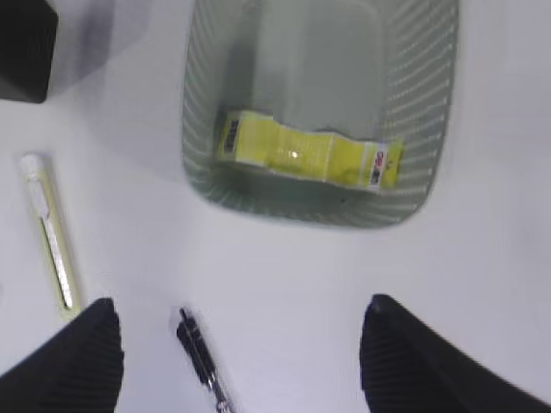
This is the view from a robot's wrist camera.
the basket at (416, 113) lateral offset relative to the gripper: 14 cm right
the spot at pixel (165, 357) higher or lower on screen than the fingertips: lower
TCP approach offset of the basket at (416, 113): 26 cm
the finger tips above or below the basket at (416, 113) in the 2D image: below
